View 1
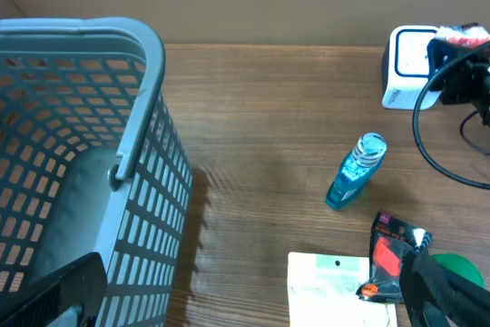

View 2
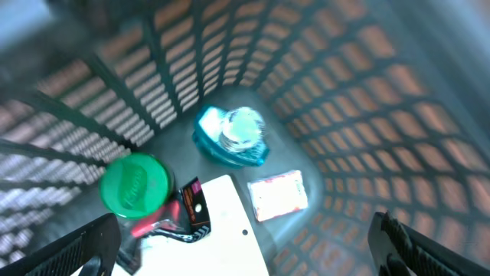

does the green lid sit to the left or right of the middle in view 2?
left
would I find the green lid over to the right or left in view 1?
right
